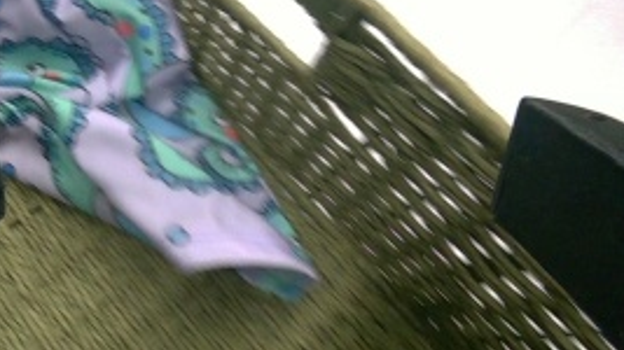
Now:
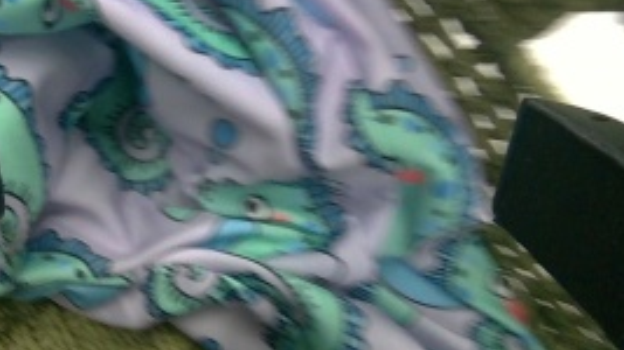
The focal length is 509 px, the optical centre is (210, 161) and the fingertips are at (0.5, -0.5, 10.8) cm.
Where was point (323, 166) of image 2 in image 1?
[60, 20]
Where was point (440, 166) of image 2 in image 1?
[138, 16]
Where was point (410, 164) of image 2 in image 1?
[115, 14]
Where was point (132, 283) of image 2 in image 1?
out of view
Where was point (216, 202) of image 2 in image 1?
[4, 64]
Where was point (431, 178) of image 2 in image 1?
[135, 25]
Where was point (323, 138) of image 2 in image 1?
[59, 2]
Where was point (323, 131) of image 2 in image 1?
out of view
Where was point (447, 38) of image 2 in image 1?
out of view
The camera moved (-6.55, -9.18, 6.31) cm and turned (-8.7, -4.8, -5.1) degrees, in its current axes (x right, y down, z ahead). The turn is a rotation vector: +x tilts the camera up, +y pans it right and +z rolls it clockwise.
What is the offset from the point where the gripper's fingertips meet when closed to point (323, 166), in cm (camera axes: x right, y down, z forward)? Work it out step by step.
In image 1: (60, 20)
Lens distortion: small
Without the rotation = (60, 20) rotated by (8.7, 4.8, 5.1) degrees = (115, -75)
Parallax in y = -75 - 166 = -241 px
Pixels from centre = -75 - 161 = -236 px
Depth = (focal length · move down - pixels from centre · move ahead) / parallax = (509 · (-9.18) - (-236) · 6.31) / (-241) = (-4672.62 - (-1489.16)) / (-241) = -3183.46 / (-241) = 13.2 cm
Right of the camera = (x - centre x) · depth / focal length = (323 - 210) · 13.2 / 509 = 2.9 cm
Down from the camera = (y - centre y) · depth / focal length = (166 - 161) · 13.2 / 509 = 0.1 cm
From the fingertips = (right, down, depth) - fingertips = (2.9, 0.1, 13.2) - (0.5, -0.5, 10.8) = (2.4, 0.6, 2.4) cm
Is that point where the fingertips would close? no
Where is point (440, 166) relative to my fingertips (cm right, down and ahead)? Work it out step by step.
In image 1: (138, 16)
Lens distortion: small
Without the rotation = (138, 16) rotated by (8.7, 4.8, 5.1) degrees = (196, -75)
Parallax in x = 196 - 440 = -244 px
Pixels from centre = 196 - 210 = -14 px
Depth = (focal length · move right - pixels from centre · move ahead) / parallax = (509 · (-6.55) - (-14) · 6.31) / (-244) = (-3333.95 - (-88.34)) / (-244) = -3245.61 / (-244) = 13.3 cm
Right of the camera = (x - centre x) · depth / focal length = (440 - 210) · 13.3 / 509 = 6.0 cm
Down from the camera = (y - centre y) · depth / focal length = (166 - 161) · 13.3 / 509 = 0.1 cm
From the fingertips = (right, down, depth) - fingertips = (6.0, 0.1, 13.3) - (0.5, -0.5, 10.8) = (5.5, 0.6, 2.5) cm
Is that point where the fingertips would close? no
